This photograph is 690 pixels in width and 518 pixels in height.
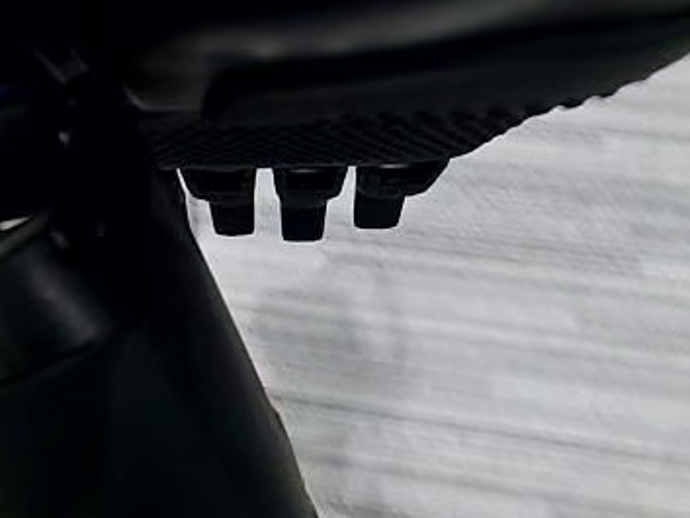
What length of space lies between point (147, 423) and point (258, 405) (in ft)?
0.062

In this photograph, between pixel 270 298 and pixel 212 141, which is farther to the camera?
pixel 270 298

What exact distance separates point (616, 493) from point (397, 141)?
2.154ft

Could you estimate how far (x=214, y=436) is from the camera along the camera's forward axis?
0.062m

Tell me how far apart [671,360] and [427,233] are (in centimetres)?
28.2

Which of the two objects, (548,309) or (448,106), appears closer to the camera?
(448,106)

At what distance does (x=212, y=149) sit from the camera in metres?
0.074

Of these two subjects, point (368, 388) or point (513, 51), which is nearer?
point (513, 51)

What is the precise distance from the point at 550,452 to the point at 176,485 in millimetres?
635

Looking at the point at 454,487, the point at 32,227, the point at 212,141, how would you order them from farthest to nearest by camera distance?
1. the point at 454,487
2. the point at 212,141
3. the point at 32,227

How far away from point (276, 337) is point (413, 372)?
0.154m

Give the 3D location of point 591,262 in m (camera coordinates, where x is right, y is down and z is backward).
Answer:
(0.258, 0.008, -0.676)

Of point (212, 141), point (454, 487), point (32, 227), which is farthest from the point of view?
point (454, 487)

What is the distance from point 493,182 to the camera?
69.5 centimetres

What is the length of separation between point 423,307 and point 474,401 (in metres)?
0.114

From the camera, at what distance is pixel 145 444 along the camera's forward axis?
5.7 centimetres

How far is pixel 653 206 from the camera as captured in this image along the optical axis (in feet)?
2.272

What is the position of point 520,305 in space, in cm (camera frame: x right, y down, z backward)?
(18.5, 5.3, -66.1)

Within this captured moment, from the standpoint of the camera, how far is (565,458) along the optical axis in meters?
0.624

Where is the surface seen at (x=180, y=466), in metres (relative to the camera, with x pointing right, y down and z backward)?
(-0.018, 0.023, -0.060)

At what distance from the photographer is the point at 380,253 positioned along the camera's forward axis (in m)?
0.667

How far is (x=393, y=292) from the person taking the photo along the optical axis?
660 millimetres

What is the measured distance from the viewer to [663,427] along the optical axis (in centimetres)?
63.8
